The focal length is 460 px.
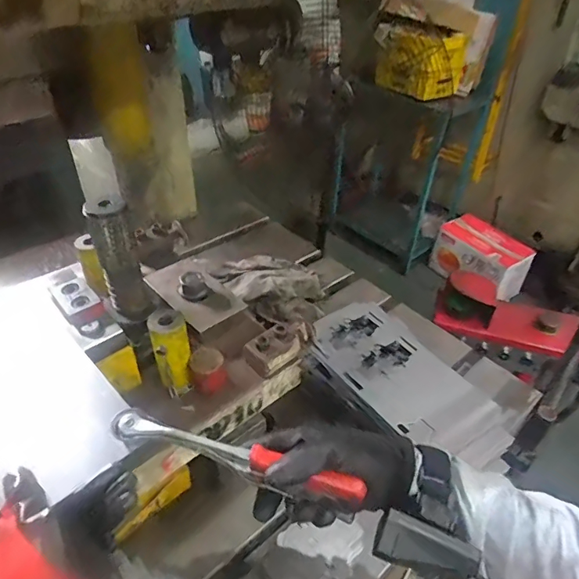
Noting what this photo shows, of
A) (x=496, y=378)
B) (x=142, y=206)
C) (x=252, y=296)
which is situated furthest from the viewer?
(x=142, y=206)

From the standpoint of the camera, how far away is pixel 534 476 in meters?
1.678

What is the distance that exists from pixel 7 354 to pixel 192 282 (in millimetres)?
240

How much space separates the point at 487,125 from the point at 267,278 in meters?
2.078

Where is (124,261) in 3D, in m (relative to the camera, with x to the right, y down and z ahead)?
(-0.191, -0.032, 0.545)

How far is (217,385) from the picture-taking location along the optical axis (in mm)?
540

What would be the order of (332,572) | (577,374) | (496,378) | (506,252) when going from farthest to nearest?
(506,252) > (577,374) > (496,378) > (332,572)

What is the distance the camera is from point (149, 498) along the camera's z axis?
1.763ft

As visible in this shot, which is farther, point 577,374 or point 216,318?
point 577,374

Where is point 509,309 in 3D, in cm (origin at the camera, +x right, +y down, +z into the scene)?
(58.7, 5.3, 121.9)

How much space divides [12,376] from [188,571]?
0.287 m

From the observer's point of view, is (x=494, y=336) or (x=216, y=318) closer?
(x=216, y=318)

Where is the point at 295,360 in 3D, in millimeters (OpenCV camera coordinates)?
(8, 91, 595)

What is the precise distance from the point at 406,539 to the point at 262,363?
0.282m

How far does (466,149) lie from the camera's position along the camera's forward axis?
2.647 metres

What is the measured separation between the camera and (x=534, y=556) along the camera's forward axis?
33.0cm

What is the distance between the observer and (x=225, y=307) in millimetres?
649

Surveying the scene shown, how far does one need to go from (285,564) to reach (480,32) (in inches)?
103.01

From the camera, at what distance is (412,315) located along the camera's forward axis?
0.860m

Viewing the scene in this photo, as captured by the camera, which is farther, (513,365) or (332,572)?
(513,365)

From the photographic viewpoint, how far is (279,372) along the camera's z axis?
590mm

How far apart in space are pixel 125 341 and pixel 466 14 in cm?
255.5

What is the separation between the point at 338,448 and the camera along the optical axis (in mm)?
356
